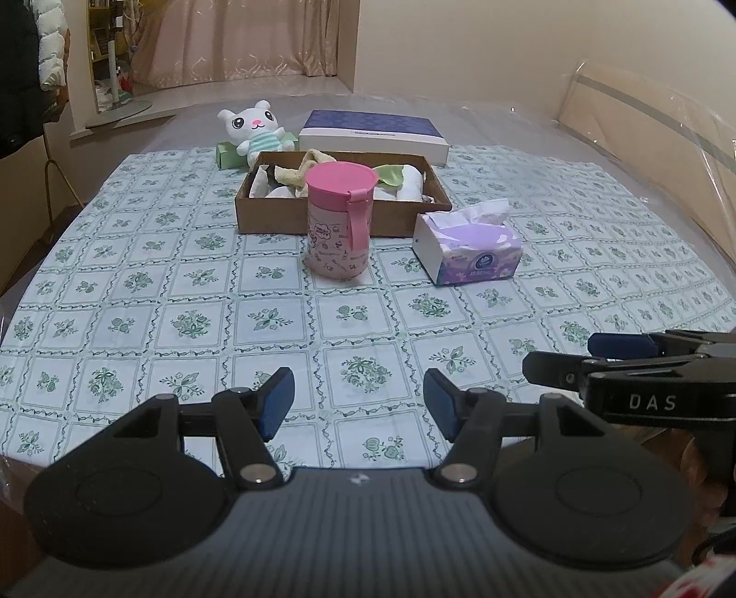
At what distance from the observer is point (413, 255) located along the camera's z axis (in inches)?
20.52

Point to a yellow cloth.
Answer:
(299, 173)

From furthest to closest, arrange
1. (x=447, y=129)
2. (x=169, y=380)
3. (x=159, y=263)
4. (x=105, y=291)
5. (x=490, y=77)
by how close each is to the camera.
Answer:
(x=490, y=77) → (x=447, y=129) → (x=159, y=263) → (x=105, y=291) → (x=169, y=380)

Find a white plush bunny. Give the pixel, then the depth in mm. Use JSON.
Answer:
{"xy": [252, 129], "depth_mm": 661}

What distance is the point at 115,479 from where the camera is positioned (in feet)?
0.16

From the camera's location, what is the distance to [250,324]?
0.40m

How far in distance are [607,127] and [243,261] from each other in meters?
1.84

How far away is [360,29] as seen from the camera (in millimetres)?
1206

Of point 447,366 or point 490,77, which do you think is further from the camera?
point 490,77

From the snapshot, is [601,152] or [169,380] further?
[601,152]

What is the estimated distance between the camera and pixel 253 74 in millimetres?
1844

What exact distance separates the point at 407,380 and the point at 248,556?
332 mm

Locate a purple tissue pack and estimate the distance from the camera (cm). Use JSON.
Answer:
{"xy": [469, 253], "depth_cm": 44.1}

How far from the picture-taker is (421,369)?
1.213 ft

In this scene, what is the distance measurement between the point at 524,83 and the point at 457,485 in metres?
2.02

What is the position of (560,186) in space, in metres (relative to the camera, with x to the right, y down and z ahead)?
(0.559, -0.292, 0.800)

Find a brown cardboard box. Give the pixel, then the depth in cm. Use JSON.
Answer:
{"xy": [271, 216], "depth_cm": 51.0}

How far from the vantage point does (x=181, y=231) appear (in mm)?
523

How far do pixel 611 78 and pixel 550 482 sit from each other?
2053 millimetres

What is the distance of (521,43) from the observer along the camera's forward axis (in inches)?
50.85

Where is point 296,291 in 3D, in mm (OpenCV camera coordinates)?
(-81, 0, 447)
